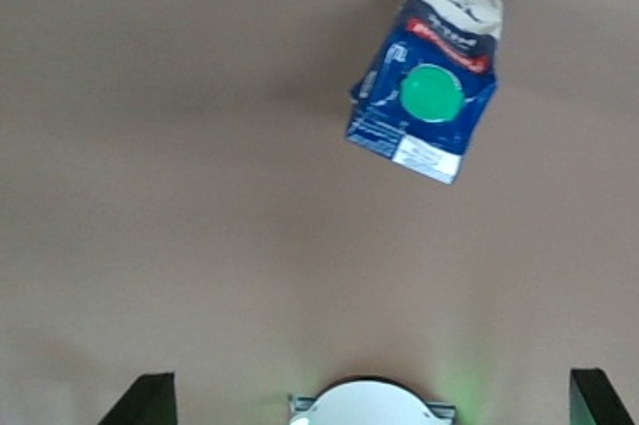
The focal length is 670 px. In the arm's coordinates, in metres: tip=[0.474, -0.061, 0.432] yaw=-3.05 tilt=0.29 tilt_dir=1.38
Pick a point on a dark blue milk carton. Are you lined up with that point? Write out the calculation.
Dark blue milk carton: pixel (426, 88)
Going straight down, the gripper lands at: (428, 80)
Error right in the image ≈ -0.001 m
Error up in the image ≈ -0.005 m
Image right, in the arm's axes = (cos(yaw), sin(yaw)) = (cos(-3.05), sin(-3.05)) = (-0.996, -0.091)
Image up, in the arm's axes = (-sin(yaw), cos(yaw)) = (0.091, -0.996)
Move = error right × image right + error up × image up = -0.001 × (-0.996, -0.091) + (-0.005) × (0.091, -0.996) = (0.001, 0.005) m
New position = tip + move = (0.474, -0.061) + (0.001, 0.005) = (0.475, -0.056) m
Length of the move = √(0.001² + 0.005²) = 0.005 m
Lined up (within 0.02 m)? 0.005 < 0.02, so yes
